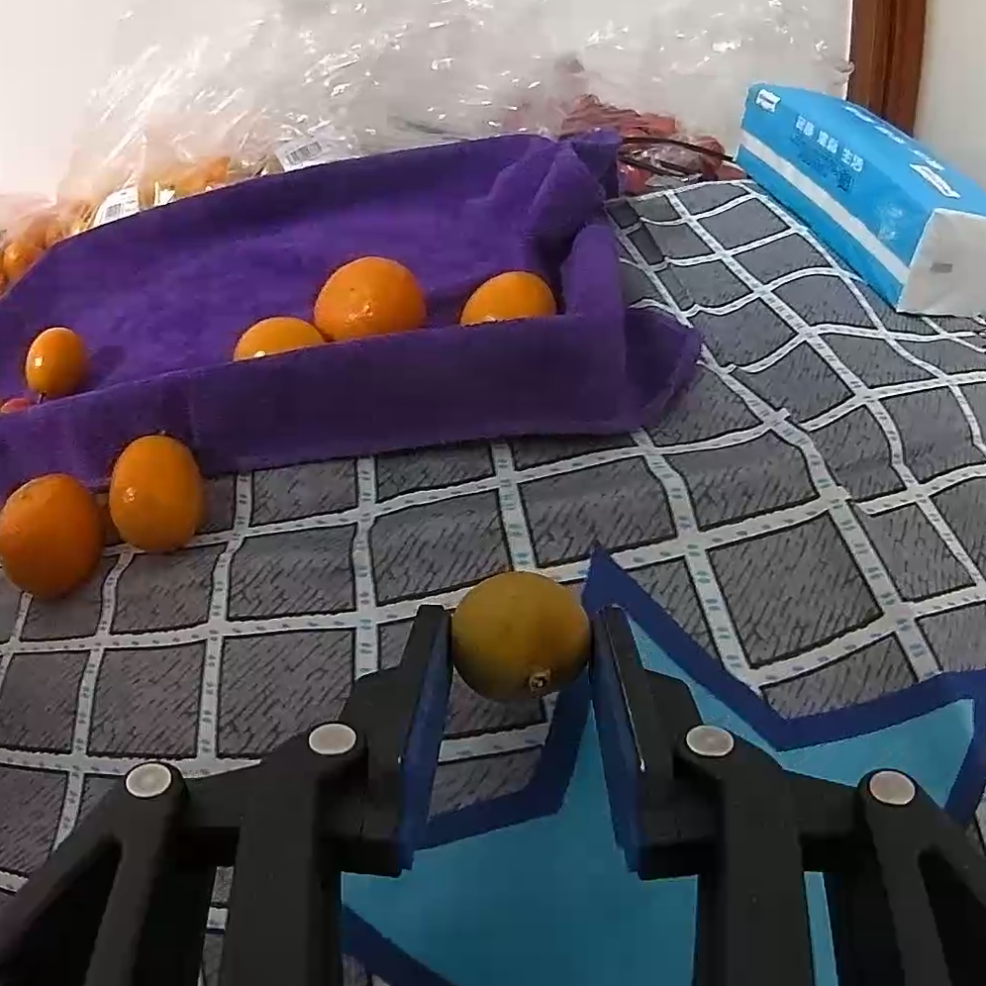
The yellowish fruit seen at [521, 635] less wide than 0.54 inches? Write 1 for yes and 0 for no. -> 0
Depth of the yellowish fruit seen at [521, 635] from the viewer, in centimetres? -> 10.4 centimetres.
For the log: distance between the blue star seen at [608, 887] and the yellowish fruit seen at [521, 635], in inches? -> 2.1 inches.
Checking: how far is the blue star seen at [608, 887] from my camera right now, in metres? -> 0.097 metres.
